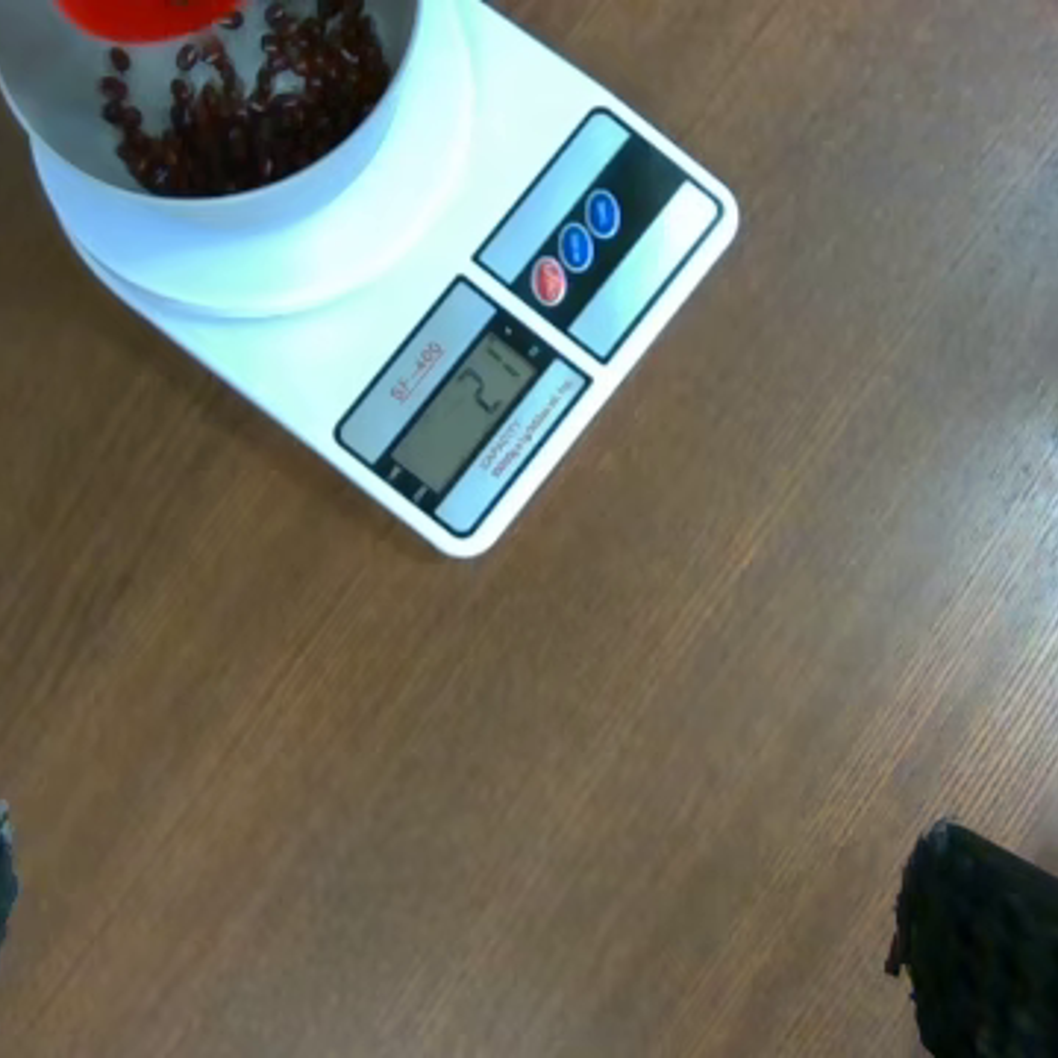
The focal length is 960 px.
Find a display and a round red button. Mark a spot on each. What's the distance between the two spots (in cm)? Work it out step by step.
Display: pixel (492, 377), depth ≈ 31.2 cm
Round red button: pixel (545, 277), depth ≈ 31.2 cm
Difference in the image plane ≈ 3.7 cm
Depth difference = 31.2 - 31.2 = 0.0 cm
Distance = √(difference in the image plane² + depth difference²) = √(3.7² + 0.0²) = 3.7 cm
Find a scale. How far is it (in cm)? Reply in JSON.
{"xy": [433, 318], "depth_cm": 30.9}
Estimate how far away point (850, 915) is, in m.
0.304
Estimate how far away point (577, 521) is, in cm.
32.2
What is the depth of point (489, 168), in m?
0.313
